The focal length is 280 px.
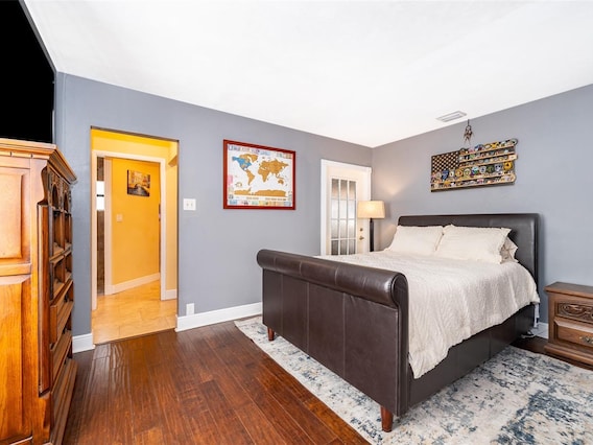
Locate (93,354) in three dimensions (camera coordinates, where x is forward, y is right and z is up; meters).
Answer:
(2.45, -1.71, -1.12)

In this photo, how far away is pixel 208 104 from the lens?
306 cm

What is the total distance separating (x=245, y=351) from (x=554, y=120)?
365cm

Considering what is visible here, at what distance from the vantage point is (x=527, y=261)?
105 inches

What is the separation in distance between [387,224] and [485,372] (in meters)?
2.54

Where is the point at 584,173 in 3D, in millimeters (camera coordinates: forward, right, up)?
(2466, 2660, 448)

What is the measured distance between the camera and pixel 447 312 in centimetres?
165

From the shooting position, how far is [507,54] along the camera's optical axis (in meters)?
2.01

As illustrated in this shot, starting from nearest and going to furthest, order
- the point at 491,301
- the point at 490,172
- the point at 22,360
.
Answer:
the point at 22,360 < the point at 491,301 < the point at 490,172

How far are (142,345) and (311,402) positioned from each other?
5.70 feet

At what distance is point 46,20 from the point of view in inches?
72.3

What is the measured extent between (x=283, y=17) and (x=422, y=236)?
2604mm

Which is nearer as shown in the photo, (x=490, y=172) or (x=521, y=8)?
(x=521, y=8)

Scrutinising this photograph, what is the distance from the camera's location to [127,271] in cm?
462

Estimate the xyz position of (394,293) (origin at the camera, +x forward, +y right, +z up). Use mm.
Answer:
(1343, 478, -343)

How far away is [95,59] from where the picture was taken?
224cm

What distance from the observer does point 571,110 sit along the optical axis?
8.31 ft

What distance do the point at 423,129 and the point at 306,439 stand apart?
11.8 ft

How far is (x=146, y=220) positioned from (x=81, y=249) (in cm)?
252

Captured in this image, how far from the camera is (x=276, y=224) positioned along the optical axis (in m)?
3.59

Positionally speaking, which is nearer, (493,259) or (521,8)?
(521,8)

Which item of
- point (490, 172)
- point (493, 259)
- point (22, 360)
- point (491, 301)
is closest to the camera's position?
point (22, 360)

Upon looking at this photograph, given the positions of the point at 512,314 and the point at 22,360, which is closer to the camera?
the point at 22,360
